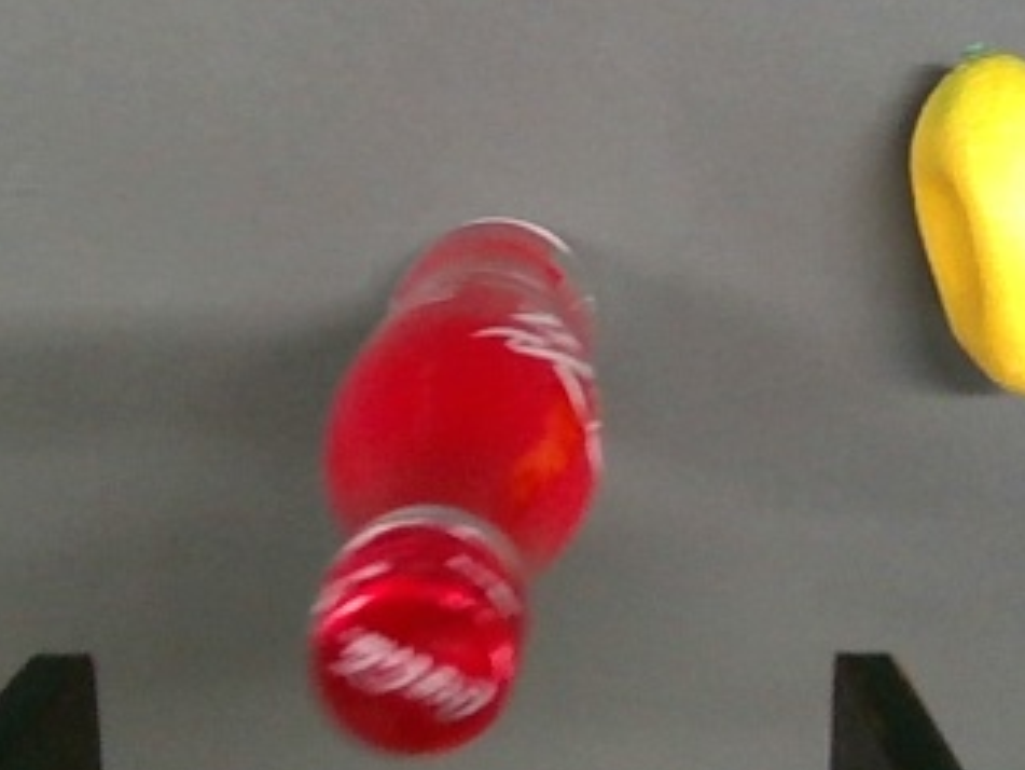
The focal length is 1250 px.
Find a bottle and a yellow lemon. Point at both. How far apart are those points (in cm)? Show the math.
Bottle: pixel (467, 402), depth ≈ 20.3 cm
Yellow lemon: pixel (1013, 166), depth ≈ 28.4 cm
Difference in the image plane ≈ 12.9 cm
Depth difference = 28.4 − 20.3 = 8.1 cm
Total distance = √(difference in the image plane² + depth difference²) = √(12.9² + 8.1²) = 15.2 cm
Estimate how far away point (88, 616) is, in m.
0.352
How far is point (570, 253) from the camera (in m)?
0.329
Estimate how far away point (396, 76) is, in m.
0.322
